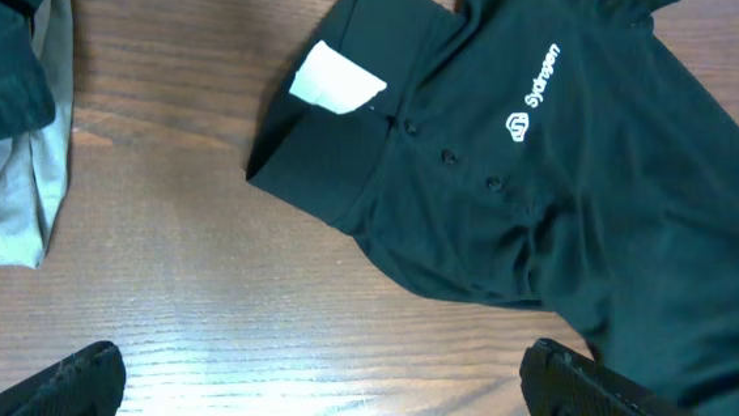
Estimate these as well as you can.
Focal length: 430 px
L/R of the grey garment at column 5, row 242 w.r.t. gripper = left
the grey garment at column 5, row 242 depth (from camera) (centimetres) = 23.2
